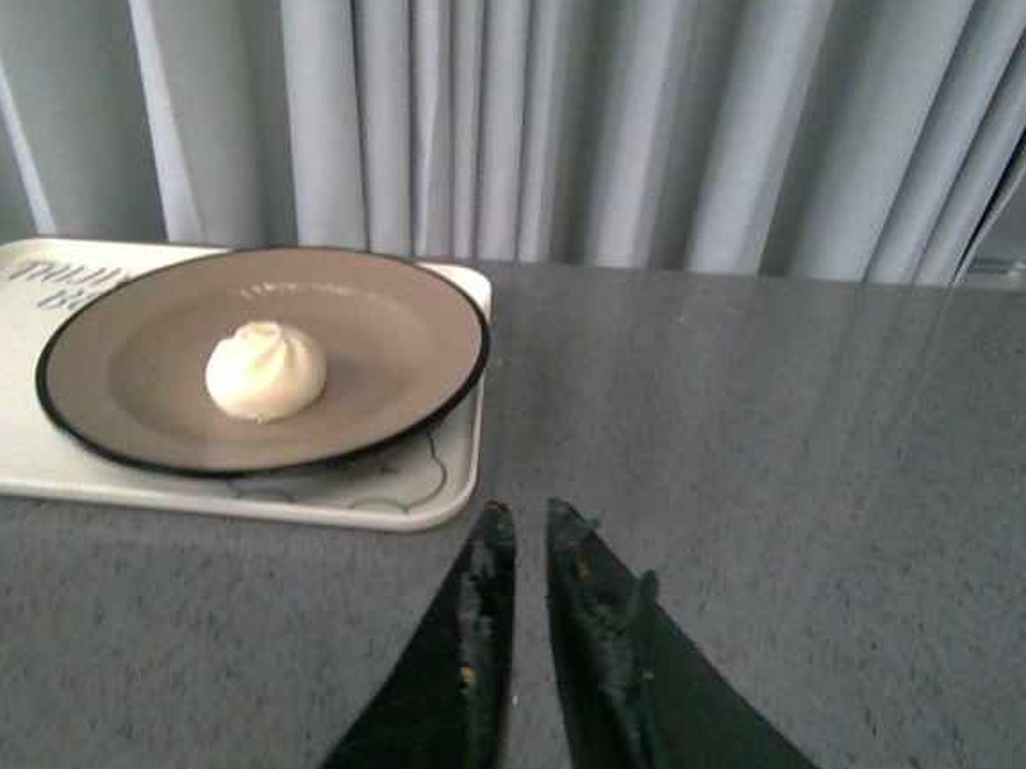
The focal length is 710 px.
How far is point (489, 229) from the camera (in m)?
0.586
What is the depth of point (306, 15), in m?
0.491
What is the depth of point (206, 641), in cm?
27.2
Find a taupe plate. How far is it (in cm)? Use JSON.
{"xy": [402, 336], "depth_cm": 41.8}
